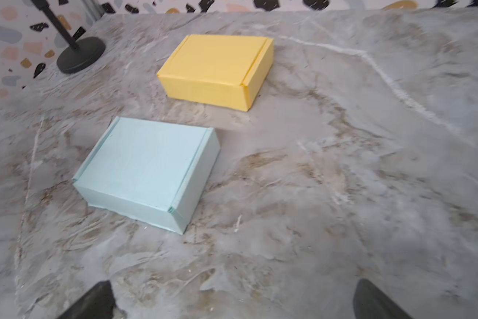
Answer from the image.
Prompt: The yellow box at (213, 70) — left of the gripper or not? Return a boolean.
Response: True

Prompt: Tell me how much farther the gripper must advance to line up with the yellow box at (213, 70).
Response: ~30.0 cm.

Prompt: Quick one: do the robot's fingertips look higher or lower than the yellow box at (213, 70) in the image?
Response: Lower.

